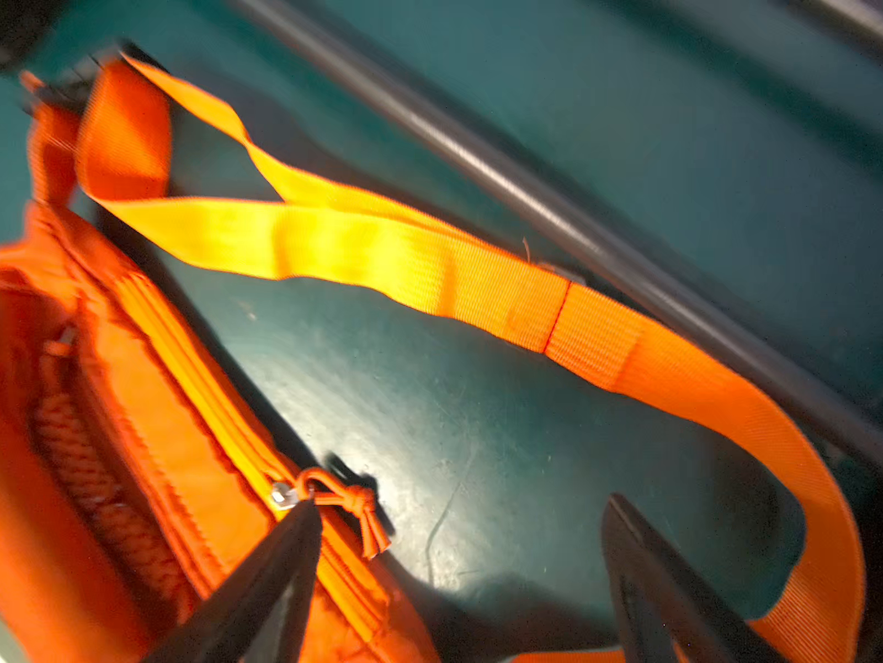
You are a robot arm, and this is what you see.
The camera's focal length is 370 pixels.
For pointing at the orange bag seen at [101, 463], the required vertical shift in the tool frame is down.
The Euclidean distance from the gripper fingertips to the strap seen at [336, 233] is 134 mm.
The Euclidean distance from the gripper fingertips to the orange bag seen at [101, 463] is 189 mm.
